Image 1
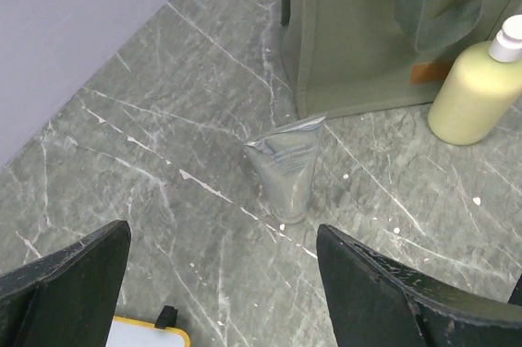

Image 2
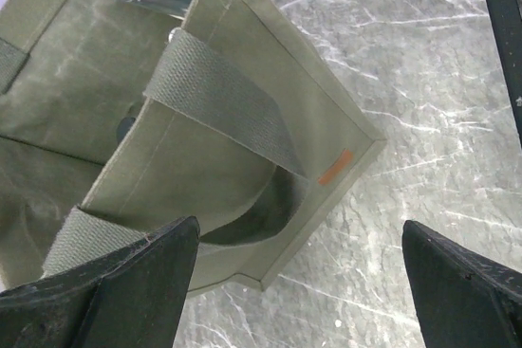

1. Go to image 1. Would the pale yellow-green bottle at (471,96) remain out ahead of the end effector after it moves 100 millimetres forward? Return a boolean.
True
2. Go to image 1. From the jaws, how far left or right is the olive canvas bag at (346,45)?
Just about 135 millimetres to the right.
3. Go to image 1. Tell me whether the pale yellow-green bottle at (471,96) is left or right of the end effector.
I'd say right.
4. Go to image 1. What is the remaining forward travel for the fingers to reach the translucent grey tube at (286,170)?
161 millimetres in the pointing direction.
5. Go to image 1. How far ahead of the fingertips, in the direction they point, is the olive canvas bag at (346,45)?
About 313 millimetres, forward only.
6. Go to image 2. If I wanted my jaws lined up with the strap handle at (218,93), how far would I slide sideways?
47 millimetres to the left, more or less.
